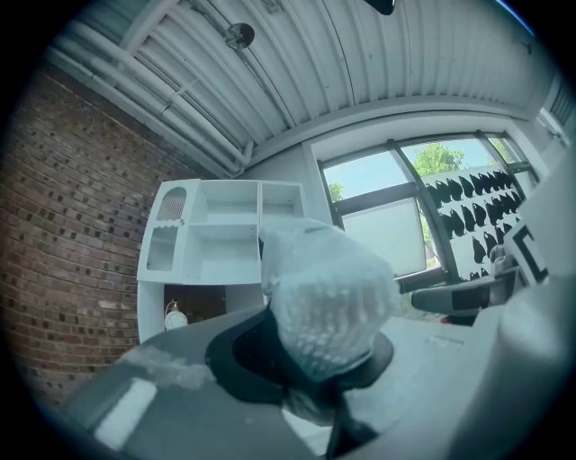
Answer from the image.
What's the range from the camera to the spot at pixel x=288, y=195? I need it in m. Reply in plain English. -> The spot at pixel x=288, y=195 appears at a camera distance of 0.997 m.
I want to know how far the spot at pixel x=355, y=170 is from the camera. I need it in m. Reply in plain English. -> The camera is separated from the spot at pixel x=355, y=170 by 1.400 m.
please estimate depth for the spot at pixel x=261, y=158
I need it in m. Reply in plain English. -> The range from the camera to the spot at pixel x=261, y=158 is 1.521 m.
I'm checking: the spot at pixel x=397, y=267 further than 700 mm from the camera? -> yep
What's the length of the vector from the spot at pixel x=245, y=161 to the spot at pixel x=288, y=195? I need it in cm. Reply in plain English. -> The distance from the spot at pixel x=245, y=161 to the spot at pixel x=288, y=195 is 75.8 cm.
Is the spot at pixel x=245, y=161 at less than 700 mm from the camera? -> nope
